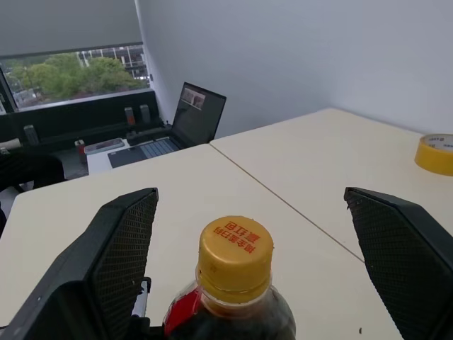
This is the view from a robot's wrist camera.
Query: What depth does the camera see the yellow cap at x=236, y=246 at?
A. 7.1 inches
B. 14.1 inches
C. 3.5 inches
Result: C. 3.5 inches
Query: For a two-finger grasp, how wide is the yellow cap at x=236, y=246 (inches)?
Result: 0.9 inches
Query: How far is the laptop at x=200, y=106 to the yellow cap at x=236, y=246?
A. 37.5 inches
B. 17.3 inches
Result: A. 37.5 inches
